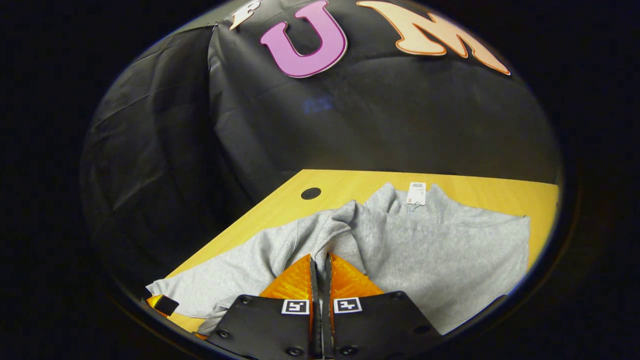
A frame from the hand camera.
(1) Guess how far the wooden table near (359, 182) is from the lens. Tell me briefly.
Solution: Looks like 43.1 cm.
(2) what depth is the grey sleeve near (339, 232) at
Tell me briefly.
Solution: Estimated at 14.8 cm.
(3) So how much further back is the spot at pixel (278, 139) than the spot at pixel (427, 208), then? Tell me briefly.
Solution: I'd say 30.0 cm.
(4) Quick one: how much further out is the spot at pixel (411, 150) than the spot at pixel (423, 216)? Tell me briefly.
Solution: It's 11.7 cm deeper.
(5) which is deeper the spot at pixel (241, 172) or the spot at pixel (309, 238)
Tell me briefly.
Solution: That's the spot at pixel (241, 172).
